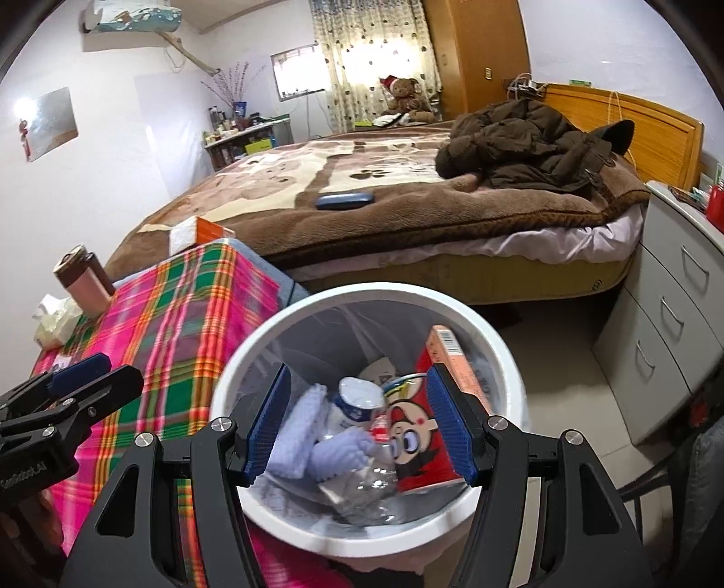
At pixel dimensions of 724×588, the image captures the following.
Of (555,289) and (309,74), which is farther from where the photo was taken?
(309,74)

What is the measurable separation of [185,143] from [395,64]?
1902mm

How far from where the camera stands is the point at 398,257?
539 millimetres

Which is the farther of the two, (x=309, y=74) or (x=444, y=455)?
(x=309, y=74)

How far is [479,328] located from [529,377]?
2.026 feet

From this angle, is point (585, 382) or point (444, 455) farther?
point (585, 382)

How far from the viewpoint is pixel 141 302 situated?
35.8 centimetres

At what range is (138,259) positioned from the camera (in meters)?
0.620

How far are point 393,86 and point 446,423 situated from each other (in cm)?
261.1

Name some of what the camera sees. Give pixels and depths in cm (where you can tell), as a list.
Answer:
- orange box [452, 357]: 21.7 cm
- clear plastic bottle [362, 484]
- red cartoon can [418, 434]: 16.4 cm
- round white bin [506, 362]: 18.2 cm

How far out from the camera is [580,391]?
0.570 meters

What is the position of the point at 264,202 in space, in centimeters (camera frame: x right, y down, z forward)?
(-26.6, -28.9, 75.6)

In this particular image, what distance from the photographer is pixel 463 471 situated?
0.222ft

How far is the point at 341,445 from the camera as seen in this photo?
7.98 inches

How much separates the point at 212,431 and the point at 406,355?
252 mm

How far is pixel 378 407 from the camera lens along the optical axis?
250 millimetres

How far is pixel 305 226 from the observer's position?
555 millimetres

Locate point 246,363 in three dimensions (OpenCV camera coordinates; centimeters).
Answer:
(-9.8, 5.7, 23.7)
